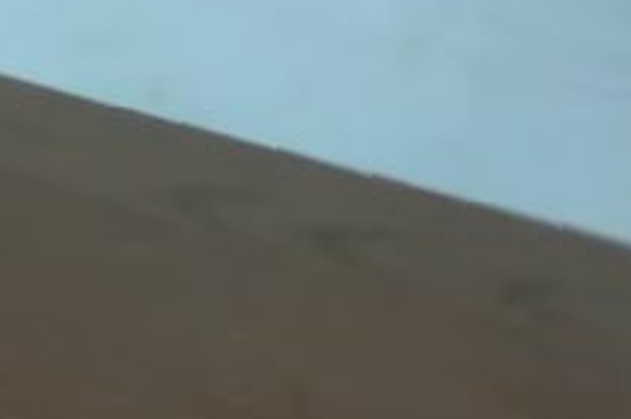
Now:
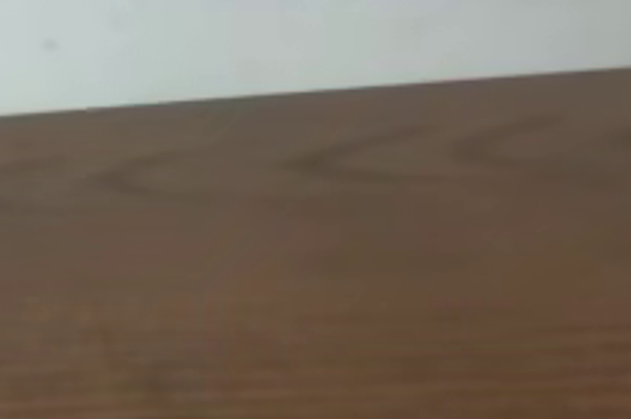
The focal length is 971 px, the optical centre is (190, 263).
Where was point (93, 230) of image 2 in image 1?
[302, 280]
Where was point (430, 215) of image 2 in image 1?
[629, 384]
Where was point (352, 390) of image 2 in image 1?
out of view
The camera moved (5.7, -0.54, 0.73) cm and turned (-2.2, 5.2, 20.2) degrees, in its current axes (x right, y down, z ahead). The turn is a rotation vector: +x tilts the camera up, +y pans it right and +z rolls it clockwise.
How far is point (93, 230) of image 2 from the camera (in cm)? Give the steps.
In image 1: (302, 280)
Lens distortion: small
Corrected for the turn = (302, 280) rotated by (2.2, -5.2, -20.2) degrees = (208, 219)
Parallax in x = 208 - 93 = 115 px
Pixels from centre = 208 - 190 = 18 px
Depth = (focal length * move right - pixels from centre * move ahead) / parallax = (971 * 5.7 - 18 * 0.73) / 115 = (5534.7 - 13.14) / 115 = 5521.56 / 115 = 48.0 cm
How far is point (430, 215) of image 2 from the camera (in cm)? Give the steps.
In image 1: (629, 384)
Lens distortion: small
Corrected for the turn = (629, 384) rotated by (2.2, -5.2, -20.2) degrees = (536, 206)
Parallax in x = 536 - 430 = 106 px
Pixels from centre = 536 - 190 = 346 px
Depth = (focal length * move right - pixels from centre * move ahead) / parallax = (971 * 5.7 - 346 * 0.73) / 106 = (5534.7 - 252.58) / 106 = 5282.12 / 106 = 49.8 cm
